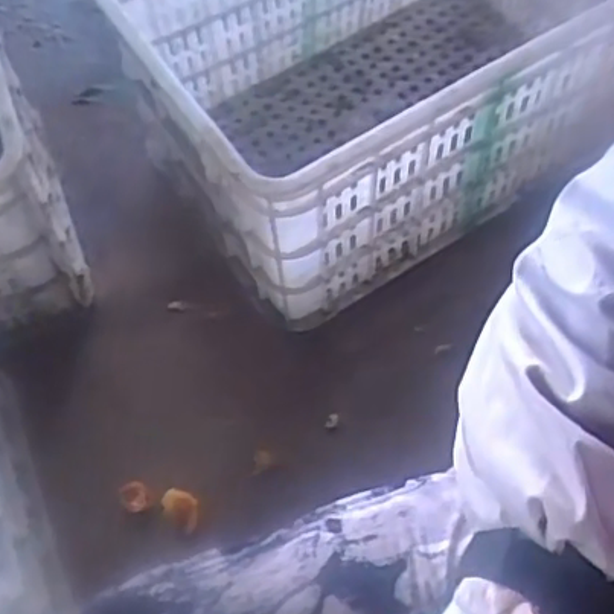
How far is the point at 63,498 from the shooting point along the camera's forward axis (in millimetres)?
811

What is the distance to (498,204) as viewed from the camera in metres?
0.989

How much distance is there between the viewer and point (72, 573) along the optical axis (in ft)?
2.583

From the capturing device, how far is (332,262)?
2.828 ft

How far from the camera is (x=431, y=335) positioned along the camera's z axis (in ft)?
3.090

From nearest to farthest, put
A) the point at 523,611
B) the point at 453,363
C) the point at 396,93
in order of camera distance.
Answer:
1. the point at 523,611
2. the point at 453,363
3. the point at 396,93

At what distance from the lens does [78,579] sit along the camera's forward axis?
0.788 meters

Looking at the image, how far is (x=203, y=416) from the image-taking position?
874 millimetres

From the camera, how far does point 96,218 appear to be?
1038mm

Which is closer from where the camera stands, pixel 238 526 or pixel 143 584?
pixel 143 584

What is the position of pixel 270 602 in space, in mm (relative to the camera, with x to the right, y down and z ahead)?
(-18, 146, 426)

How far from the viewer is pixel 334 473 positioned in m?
0.878

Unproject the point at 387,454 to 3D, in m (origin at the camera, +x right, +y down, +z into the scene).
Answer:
(0.083, 0.152, 0.886)

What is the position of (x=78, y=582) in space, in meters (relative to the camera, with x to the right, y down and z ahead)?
(-0.208, 0.250, 0.782)

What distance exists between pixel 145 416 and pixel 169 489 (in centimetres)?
7.6

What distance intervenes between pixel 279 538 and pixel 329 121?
0.700m

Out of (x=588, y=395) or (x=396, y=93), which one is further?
(x=396, y=93)

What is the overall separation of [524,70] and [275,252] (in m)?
0.283

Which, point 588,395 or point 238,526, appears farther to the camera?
point 238,526

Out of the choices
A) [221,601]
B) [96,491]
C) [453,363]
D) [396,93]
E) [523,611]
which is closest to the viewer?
[523,611]

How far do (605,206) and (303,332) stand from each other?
0.602 metres

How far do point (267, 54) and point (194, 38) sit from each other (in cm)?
11.9

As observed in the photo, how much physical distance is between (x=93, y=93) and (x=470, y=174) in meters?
0.529
